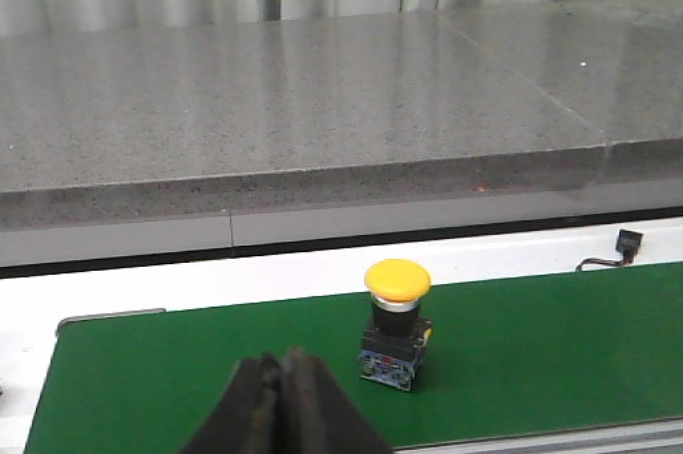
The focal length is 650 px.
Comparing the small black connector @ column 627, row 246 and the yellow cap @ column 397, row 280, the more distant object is the small black connector.
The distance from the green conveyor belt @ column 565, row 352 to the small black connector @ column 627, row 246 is twenty-seven centimetres.
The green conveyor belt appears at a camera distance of forty-two centimetres.
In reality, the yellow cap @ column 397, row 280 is four centimetres wide.
